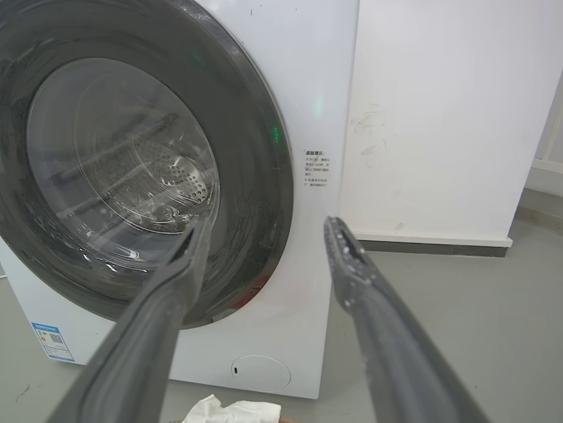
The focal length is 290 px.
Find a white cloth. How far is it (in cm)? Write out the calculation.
Location: (260, 409)
Edges: (191, 408), (280, 408)
Apparent size = 280 - 191 = 89 px
Real size ≈ 13.4 cm
Depth = focal length * real size / apparent size = 290 * 13.4 / 89 = 43.7 cm
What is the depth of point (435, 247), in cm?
99.1
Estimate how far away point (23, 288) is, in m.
0.55
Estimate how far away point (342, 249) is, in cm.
9.1
